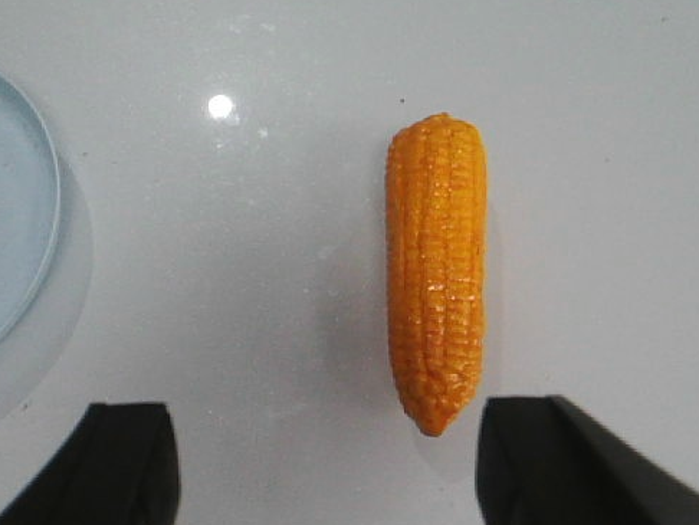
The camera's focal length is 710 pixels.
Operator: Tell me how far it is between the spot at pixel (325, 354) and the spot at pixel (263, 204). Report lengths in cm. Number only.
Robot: 8.0
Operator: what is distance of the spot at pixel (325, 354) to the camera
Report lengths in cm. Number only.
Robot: 32.0
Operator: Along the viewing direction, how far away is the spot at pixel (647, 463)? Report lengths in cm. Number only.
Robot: 9.1
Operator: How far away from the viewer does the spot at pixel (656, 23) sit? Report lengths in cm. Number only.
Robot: 36.7
